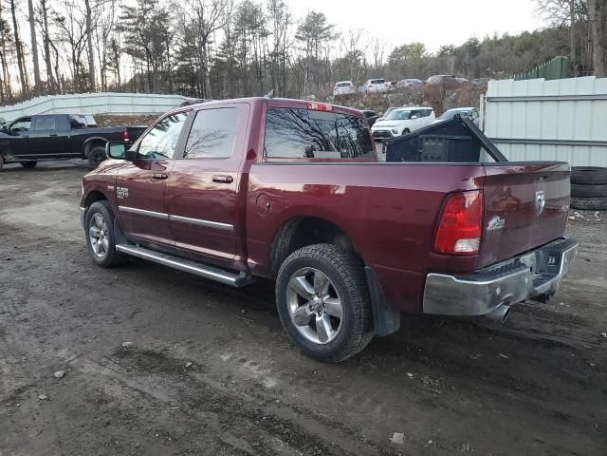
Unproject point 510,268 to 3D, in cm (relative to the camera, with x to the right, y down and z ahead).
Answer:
(128, 25, 312)

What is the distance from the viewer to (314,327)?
12.2 ft

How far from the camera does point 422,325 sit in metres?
4.28

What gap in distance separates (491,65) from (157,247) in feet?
195

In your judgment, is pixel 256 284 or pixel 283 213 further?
pixel 256 284

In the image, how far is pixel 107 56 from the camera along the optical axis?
5769cm

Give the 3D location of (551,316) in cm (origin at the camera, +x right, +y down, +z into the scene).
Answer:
(215, 77, 438)

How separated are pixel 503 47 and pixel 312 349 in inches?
2642

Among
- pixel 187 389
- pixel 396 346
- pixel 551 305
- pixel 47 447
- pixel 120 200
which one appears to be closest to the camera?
pixel 47 447

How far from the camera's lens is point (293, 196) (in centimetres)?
363

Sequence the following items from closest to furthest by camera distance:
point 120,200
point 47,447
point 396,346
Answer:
point 47,447
point 396,346
point 120,200

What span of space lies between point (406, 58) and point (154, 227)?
7314 cm

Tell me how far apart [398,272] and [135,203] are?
3.27 m

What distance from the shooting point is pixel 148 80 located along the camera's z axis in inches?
2406

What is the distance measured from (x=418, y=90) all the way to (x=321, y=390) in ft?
126

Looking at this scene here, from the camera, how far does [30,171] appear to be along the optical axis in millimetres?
17484

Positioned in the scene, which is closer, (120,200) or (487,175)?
(487,175)

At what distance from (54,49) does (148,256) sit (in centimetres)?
4922

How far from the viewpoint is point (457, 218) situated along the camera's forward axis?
2.81 metres

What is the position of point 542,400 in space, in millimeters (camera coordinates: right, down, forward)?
(1464, 1052, 3086)

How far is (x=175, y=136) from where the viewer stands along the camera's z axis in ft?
16.3

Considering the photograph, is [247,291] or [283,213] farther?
[247,291]

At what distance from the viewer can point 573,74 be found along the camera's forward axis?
92.9ft
